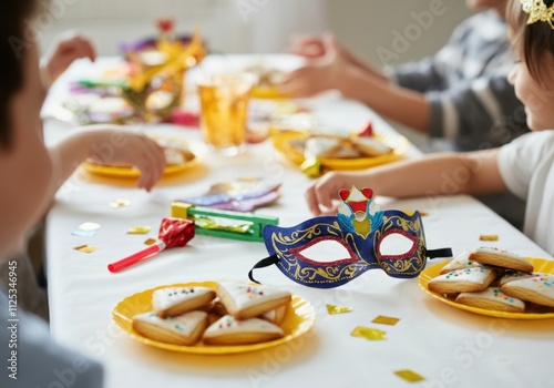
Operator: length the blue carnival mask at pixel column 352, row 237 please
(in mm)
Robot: Tip to tip, the blue carnival mask at pixel column 352, row 237 measures about 198 millimeters.
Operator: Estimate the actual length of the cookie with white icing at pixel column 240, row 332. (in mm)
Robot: The longest visible dimension of the cookie with white icing at pixel column 240, row 332 is 67 millimeters.
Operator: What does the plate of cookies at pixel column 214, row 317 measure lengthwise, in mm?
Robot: In the real world, the longest dimension of the plate of cookies at pixel column 214, row 317 is about 178 millimeters.
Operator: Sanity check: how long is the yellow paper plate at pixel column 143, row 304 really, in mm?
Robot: The actual length of the yellow paper plate at pixel column 143, row 304 is close to 182 millimeters.
